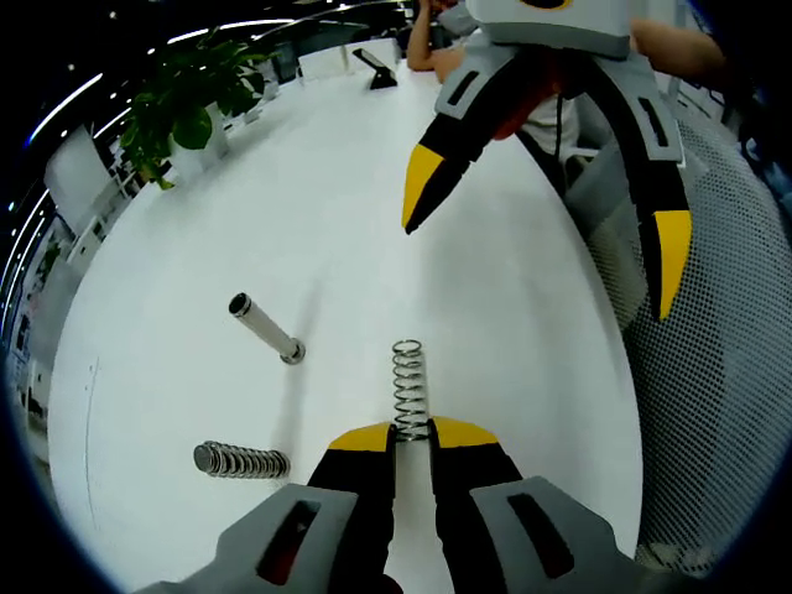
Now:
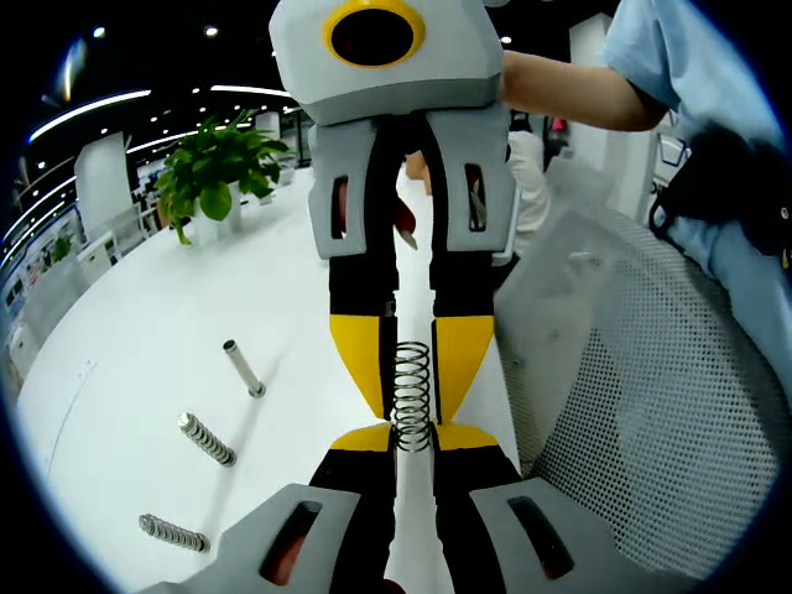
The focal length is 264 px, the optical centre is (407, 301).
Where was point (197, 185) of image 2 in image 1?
[167, 121]
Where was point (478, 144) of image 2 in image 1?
moved
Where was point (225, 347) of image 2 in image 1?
[235, 308]
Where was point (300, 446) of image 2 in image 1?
hidden
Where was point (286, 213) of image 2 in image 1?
[278, 124]
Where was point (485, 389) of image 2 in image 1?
[589, 309]
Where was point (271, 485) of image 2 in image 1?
hidden
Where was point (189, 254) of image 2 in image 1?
[177, 197]
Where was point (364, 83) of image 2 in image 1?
moved
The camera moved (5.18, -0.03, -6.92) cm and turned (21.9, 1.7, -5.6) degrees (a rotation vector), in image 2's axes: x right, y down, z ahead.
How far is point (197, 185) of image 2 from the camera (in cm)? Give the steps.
Same point in image 1: (167, 121)
Lens distortion: too large to triangulate
Estimated depth ≈ 38.0 cm
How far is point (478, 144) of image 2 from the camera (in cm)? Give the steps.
Same point in image 1: it moved, so can't triangulate
Estimated depth ≈ 8.5 cm
